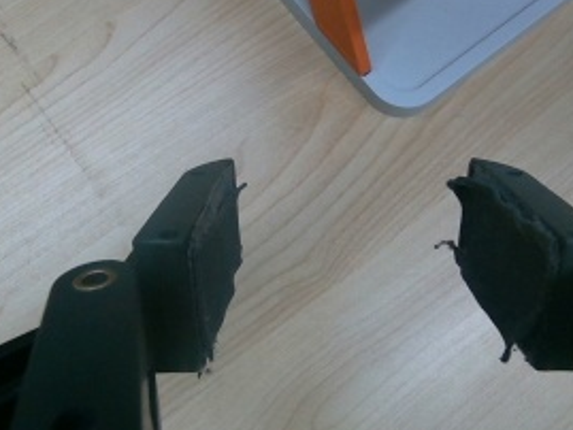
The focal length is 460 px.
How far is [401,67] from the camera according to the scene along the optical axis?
23.8cm

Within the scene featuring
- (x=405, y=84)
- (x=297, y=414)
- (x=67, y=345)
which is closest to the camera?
(x=67, y=345)

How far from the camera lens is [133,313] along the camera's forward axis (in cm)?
6.8

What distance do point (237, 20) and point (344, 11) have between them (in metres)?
0.071

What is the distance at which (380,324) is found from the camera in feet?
0.718

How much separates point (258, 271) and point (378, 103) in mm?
105

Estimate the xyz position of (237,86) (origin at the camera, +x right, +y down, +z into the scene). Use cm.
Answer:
(-2.5, -6.8, 24.4)

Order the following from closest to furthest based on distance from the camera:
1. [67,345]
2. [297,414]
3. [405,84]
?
[67,345] < [297,414] < [405,84]

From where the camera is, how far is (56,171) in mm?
233

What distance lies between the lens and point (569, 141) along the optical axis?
9.40 inches

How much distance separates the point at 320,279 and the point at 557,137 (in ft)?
0.493

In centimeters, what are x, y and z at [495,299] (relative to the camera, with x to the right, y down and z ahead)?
(4.3, 1.7, 9.3)

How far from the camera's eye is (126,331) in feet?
0.215

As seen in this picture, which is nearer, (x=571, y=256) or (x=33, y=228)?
(x=571, y=256)

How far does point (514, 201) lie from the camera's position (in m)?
0.089

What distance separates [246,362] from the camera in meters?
0.215

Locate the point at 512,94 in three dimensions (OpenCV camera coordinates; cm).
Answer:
(12.4, -6.6, 24.4)

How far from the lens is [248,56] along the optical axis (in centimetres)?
24.7

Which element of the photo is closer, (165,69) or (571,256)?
(571,256)

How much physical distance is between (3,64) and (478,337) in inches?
10.82

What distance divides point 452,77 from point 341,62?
5.9 cm

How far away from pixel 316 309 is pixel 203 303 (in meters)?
0.142

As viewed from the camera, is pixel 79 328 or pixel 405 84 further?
pixel 405 84
